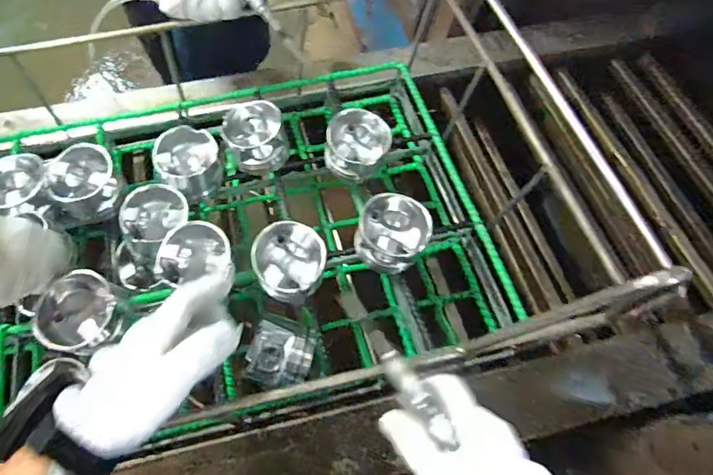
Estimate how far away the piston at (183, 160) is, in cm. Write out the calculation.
Edge pixels: (190, 126), (190, 203)
Physical span ~ 11.0 cm
Span in the image = 203 - 126 = 77 px
Focal length ~ 450 px
Depth = focal length * physical span / span in the image = 450 * 11.0 / 77 = 64.3 cm
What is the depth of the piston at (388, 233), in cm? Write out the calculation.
Edge pixels: (393, 192), (393, 273)
Physical span ~ 10.8 cm
Span in the image = 273 - 192 = 81 px
Depth = focal length * physical span / span in the image = 450 * 10.8 / 81 = 60.0 cm
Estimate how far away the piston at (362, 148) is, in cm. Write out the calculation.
Edge pixels: (358, 108), (358, 180)
Physical span ~ 10.6 cm
Span in the image = 180 - 108 = 72 px
Depth = focal length * physical span / span in the image = 450 * 10.6 / 72 = 66.2 cm
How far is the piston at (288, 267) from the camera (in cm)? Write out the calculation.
Edge pixels: (288, 220), (288, 303)
Physical span ~ 10.2 cm
Span in the image = 303 - 220 = 83 px
Depth = focal length * physical span / span in the image = 450 * 10.2 / 83 = 55.3 cm
